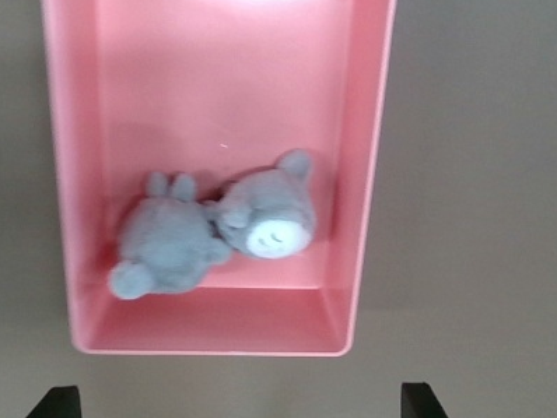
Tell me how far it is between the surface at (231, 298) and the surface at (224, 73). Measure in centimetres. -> Somewhere around 22.4 cm.
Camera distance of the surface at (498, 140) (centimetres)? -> 52.0 cm or so.
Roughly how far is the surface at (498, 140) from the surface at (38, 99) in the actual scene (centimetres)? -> Close to 42.9 cm.
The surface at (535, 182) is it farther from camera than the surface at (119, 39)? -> Yep.
